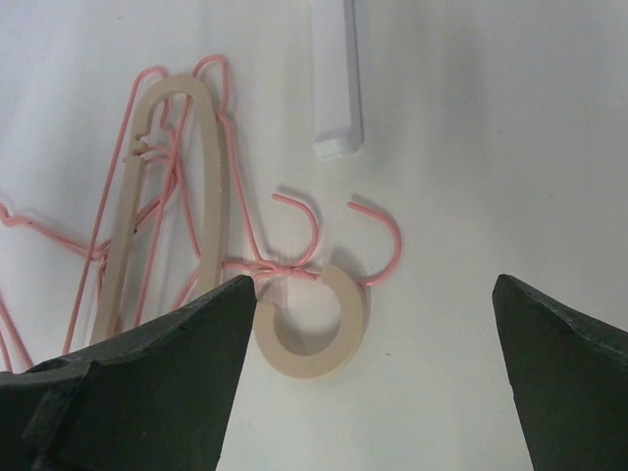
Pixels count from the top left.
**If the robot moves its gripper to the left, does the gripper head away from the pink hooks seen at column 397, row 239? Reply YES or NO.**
YES.

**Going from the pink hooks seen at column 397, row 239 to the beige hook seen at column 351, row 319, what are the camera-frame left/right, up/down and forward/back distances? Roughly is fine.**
Left: 1 inch / down: 2 inches / back: 1 inch.

